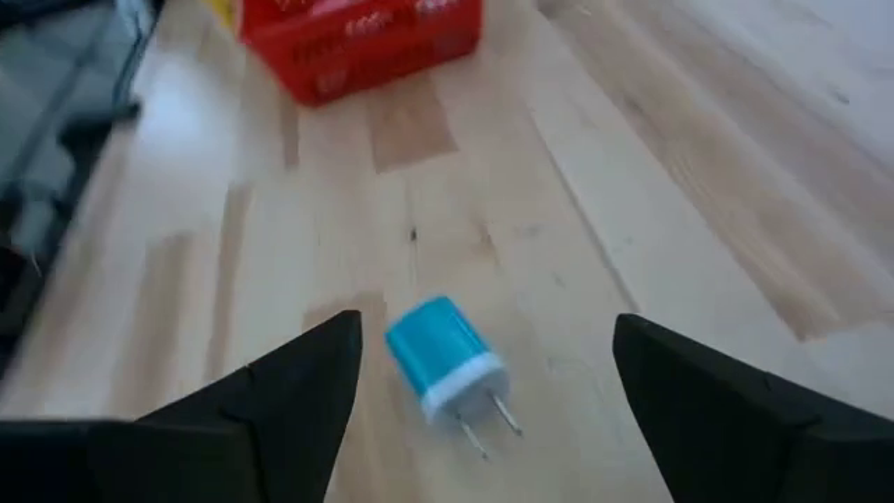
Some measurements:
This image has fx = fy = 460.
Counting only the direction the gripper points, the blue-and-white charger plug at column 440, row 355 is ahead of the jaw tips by 1.1in.
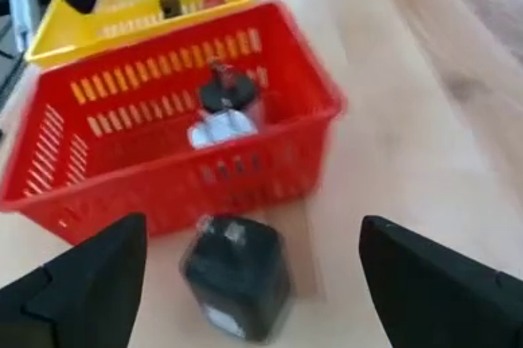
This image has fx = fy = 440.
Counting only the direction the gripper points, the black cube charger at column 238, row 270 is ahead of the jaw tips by 1.3in.
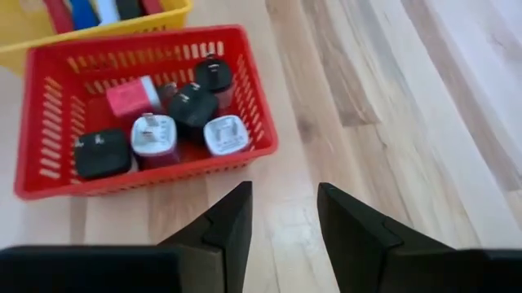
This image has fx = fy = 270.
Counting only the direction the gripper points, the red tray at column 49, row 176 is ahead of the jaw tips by 2.1in.
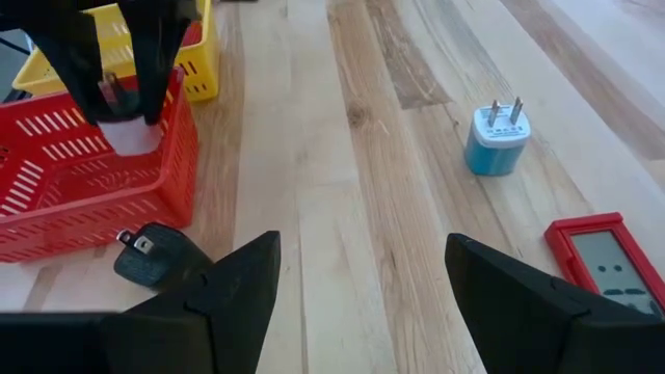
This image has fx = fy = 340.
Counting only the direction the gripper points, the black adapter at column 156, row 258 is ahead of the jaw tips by 2.1in.
